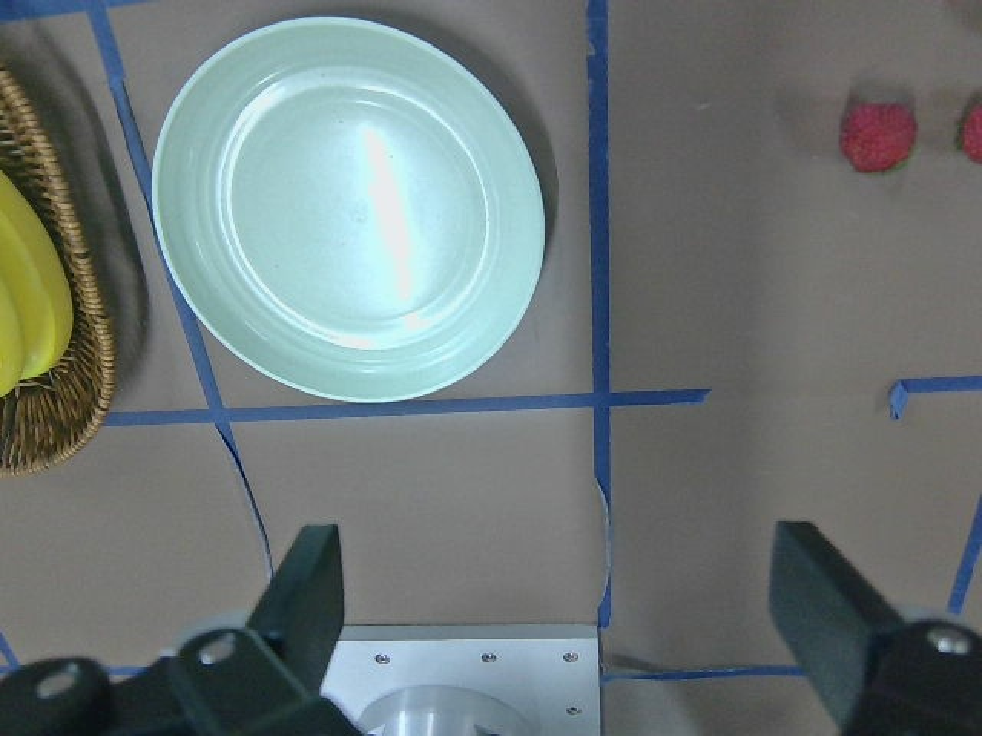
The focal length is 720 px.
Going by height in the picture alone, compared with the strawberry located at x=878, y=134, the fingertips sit lower.
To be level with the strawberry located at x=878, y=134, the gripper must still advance 0.191 meters.
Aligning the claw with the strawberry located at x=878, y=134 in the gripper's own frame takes 0.153 meters to the right and 0.107 meters up.
